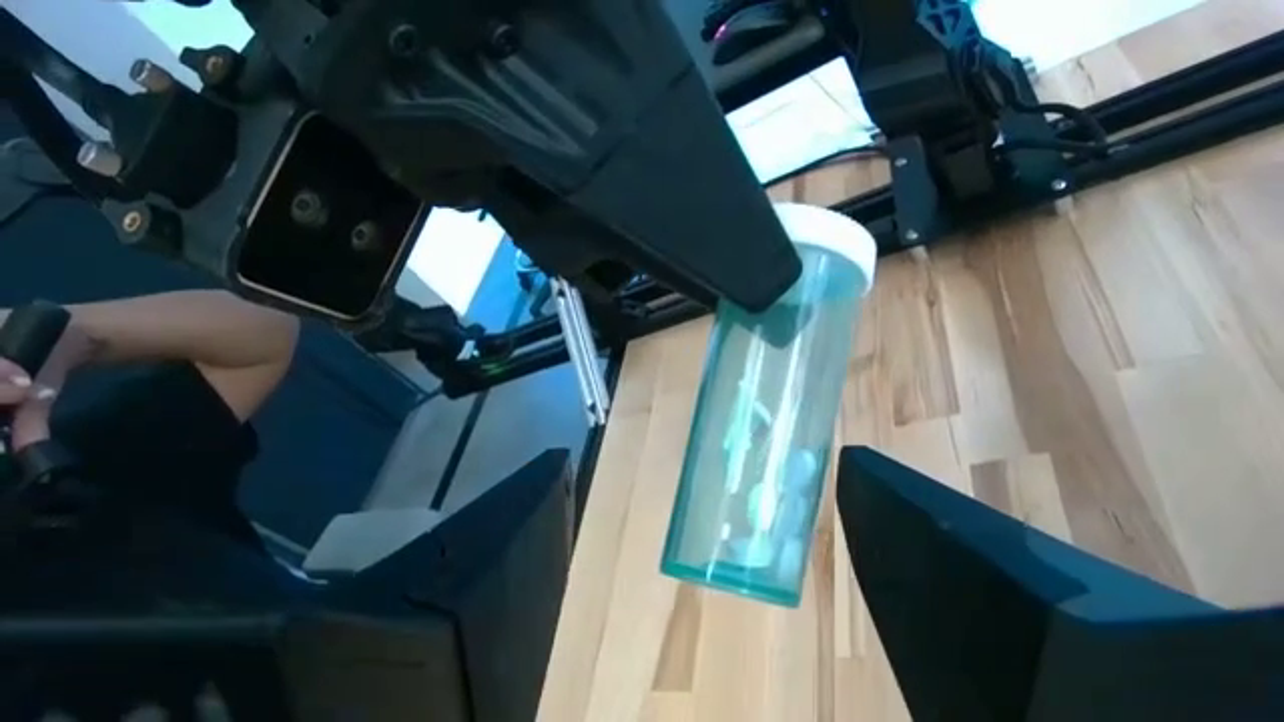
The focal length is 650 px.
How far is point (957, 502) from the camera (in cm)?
8.3
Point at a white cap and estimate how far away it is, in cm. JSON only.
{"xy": [823, 229], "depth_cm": 11.5}
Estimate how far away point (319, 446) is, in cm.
243.5
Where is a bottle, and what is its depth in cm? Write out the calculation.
Position in the image: (751, 484)
Edge pixels: (727, 590), (814, 207)
Size in the image = √((814 - 727)² + (590 - 207)²) = 393 px
True size ≈ 6.8 cm
Distance = focal length × true size / size in the image = 650 × 6.8 / 393 = 11.2 cm
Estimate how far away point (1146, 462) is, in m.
0.344
